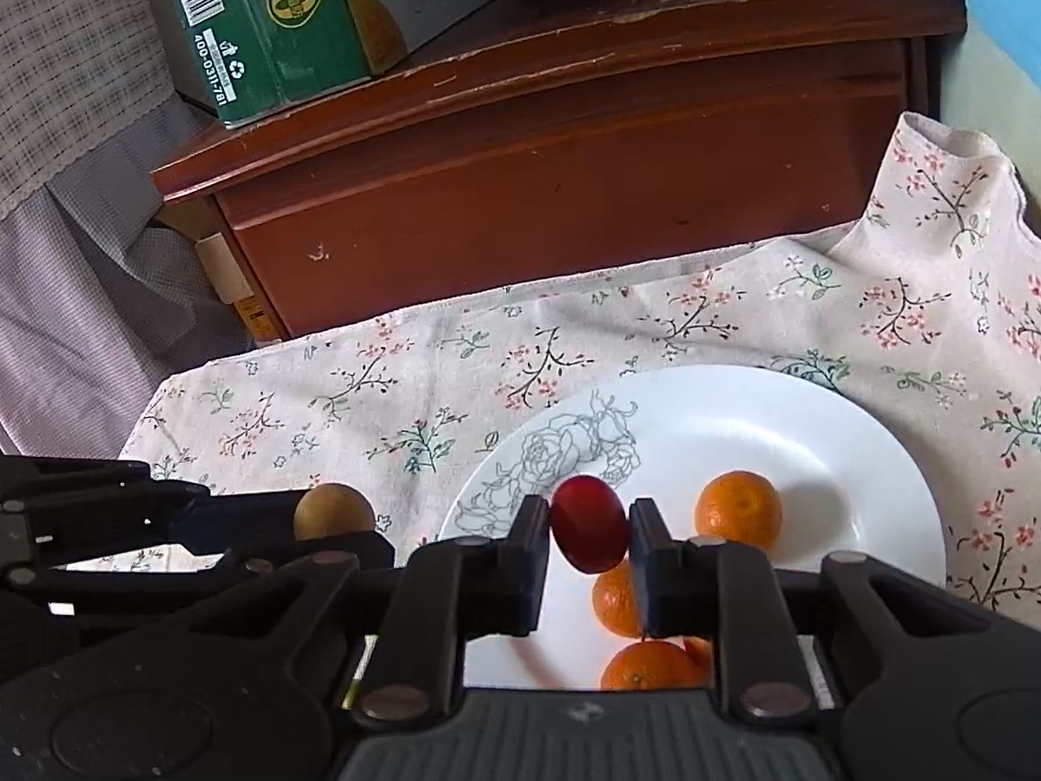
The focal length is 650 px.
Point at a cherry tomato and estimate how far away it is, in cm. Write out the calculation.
Location: (590, 530)
Opposite edges: (567, 479), (610, 567)
Apparent span = sqrt((610 - 567)^2 + (567 - 479)^2) = 98 px
Real span: about 2.1 cm
Distance from the camera = focal length * real span / apparent span = 650 * 2.1 / 98 = 13.9 cm
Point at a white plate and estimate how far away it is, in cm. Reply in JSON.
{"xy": [662, 433], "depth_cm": 29.9}
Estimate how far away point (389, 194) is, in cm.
36.5
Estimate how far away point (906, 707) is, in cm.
5.2
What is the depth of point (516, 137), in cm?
34.1
